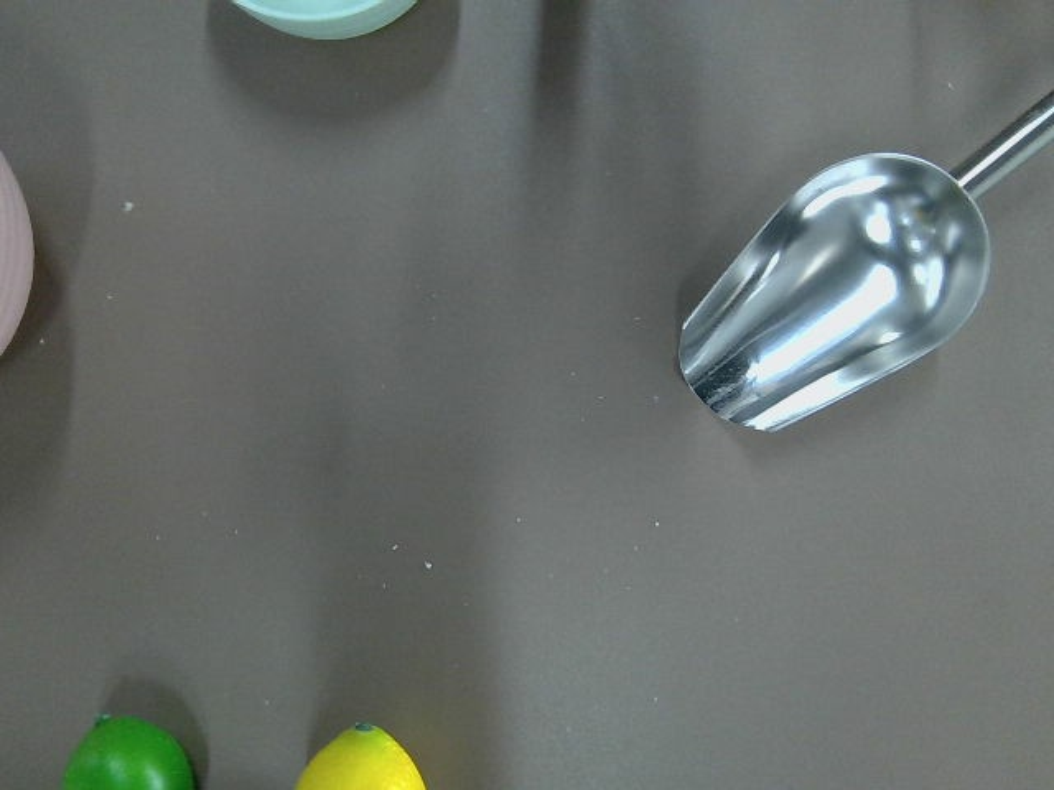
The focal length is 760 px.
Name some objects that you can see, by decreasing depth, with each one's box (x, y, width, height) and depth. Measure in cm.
- metal scoop: [679, 92, 375, 339], 36.7 cm
- green lime: [63, 716, 131, 74], 35.4 cm
- pink bowl: [0, 153, 33, 201], 34.2 cm

